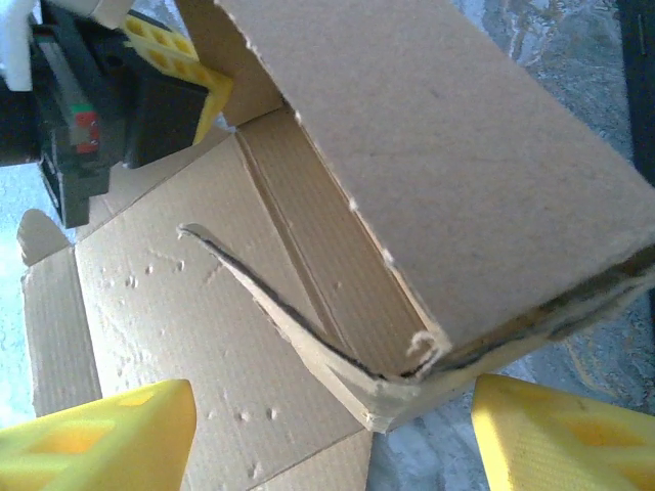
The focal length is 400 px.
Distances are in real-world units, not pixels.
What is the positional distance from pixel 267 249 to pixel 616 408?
0.593 ft

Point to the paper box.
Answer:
(439,175)

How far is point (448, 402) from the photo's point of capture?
6.89 inches

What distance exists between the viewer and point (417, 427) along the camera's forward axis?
0.576 ft

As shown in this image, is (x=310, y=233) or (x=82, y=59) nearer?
(x=82, y=59)

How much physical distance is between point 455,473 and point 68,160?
19.8 centimetres

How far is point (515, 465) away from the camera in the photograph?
0.074 meters

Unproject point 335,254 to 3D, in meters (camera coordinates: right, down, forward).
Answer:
(0.003, 0.004, 0.214)

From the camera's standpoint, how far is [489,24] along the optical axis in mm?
233

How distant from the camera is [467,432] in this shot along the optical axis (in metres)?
0.169

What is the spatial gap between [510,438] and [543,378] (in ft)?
0.356

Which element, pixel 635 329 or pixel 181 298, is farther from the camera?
pixel 181 298

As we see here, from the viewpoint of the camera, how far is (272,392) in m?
0.199

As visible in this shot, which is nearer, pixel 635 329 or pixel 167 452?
pixel 167 452

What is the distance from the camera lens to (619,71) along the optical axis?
0.200 meters

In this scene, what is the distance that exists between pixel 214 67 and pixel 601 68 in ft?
0.658

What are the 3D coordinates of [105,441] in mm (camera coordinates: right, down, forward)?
(-37, 32, 65)

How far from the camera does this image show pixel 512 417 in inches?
2.96
